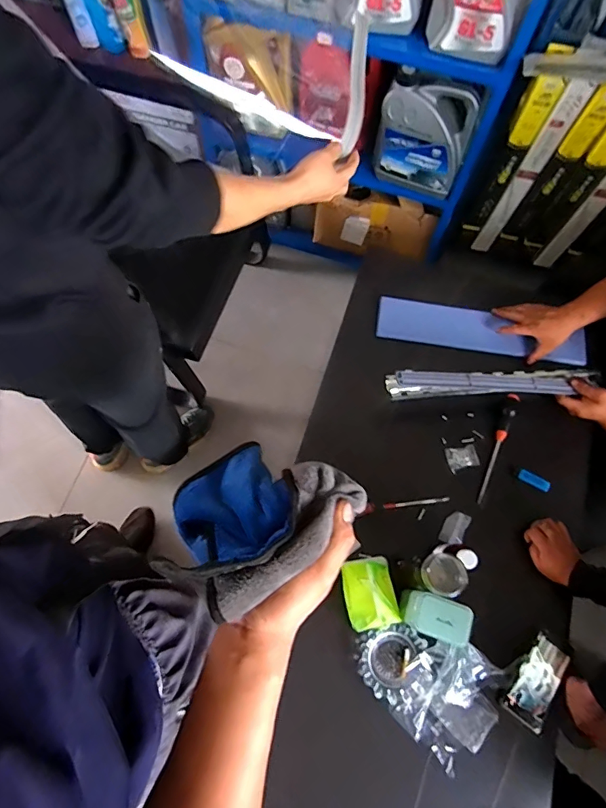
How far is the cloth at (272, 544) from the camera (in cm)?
37.5
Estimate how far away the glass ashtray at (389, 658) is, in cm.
83.8
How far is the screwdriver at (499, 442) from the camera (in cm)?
97.6
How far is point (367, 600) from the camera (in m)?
0.808
